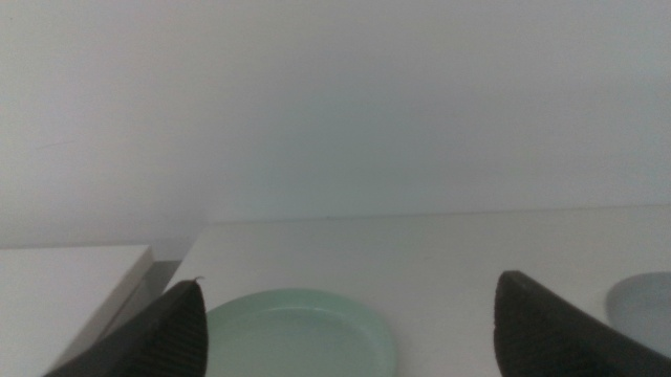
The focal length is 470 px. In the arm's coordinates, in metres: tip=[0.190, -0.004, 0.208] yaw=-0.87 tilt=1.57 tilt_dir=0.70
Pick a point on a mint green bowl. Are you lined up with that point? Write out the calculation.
Mint green bowl: at (297, 333)
Going straight down, the gripper lands: below the picture
Offset right in the picture ≈ -0.045 m
Offset up in the picture ≈ 0.249 m
Picture right, in the arm's axes = (cos(yaw), sin(yaw)) = (cos(-0.87), sin(-0.87)) = (0.645, -0.764)
Picture up, in the arm's axes = (-sin(yaw), cos(yaw)) = (0.764, 0.645)
Move = offset right × picture right + offset up × picture up = -0.045 × (0.645, -0.764) + 0.249 × (0.764, 0.645) = (0.161, 0.195) m
Target = tip + move = (0.190, -0.004) + (0.161, 0.195) = (0.351, 0.191) m
Length of the move = √(0.161² + 0.195²) = 0.253 m
Lined up (within 0.02 m)? 0.253 ≥ 0.02, so no
